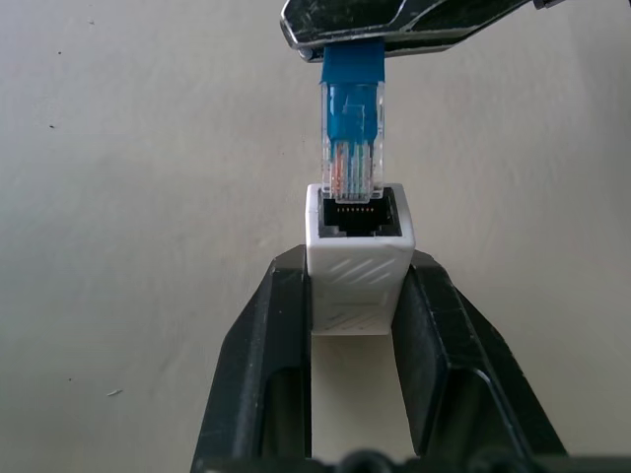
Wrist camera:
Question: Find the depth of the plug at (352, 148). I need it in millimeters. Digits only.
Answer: 74

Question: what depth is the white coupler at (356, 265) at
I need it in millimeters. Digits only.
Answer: 78

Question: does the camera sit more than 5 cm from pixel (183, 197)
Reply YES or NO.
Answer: YES

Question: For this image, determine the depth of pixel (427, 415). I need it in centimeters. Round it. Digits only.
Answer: 7

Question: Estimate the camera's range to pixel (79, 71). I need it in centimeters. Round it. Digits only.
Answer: 13

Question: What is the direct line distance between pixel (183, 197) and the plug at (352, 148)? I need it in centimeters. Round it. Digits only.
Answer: 6

